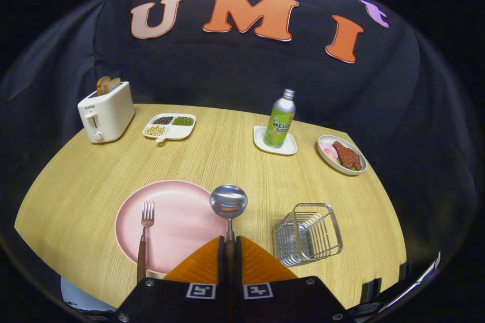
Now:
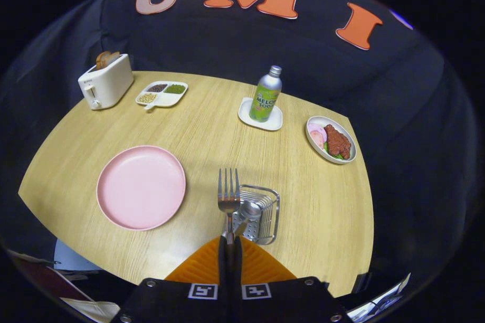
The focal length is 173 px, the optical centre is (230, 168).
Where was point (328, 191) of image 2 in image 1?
[355, 202]
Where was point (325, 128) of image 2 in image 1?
[334, 145]
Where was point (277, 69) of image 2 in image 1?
[290, 91]
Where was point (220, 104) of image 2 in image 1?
[233, 134]
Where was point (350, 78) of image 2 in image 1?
[342, 94]
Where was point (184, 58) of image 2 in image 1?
[183, 90]
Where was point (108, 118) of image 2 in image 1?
[113, 153]
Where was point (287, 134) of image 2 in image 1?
[303, 156]
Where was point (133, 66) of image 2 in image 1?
[132, 97]
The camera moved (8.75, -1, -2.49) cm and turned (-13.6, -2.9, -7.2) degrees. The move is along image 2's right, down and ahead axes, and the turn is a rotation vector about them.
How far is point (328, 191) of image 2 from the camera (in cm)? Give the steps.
Same point in image 1: (355, 202)
Lens distortion: too large to triangulate
Depth by eye ≈ 39.4 cm
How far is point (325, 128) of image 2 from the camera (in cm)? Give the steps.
Same point in image 1: (334, 145)
Lens distortion: too large to triangulate
Depth by eye ≈ 49.1 cm
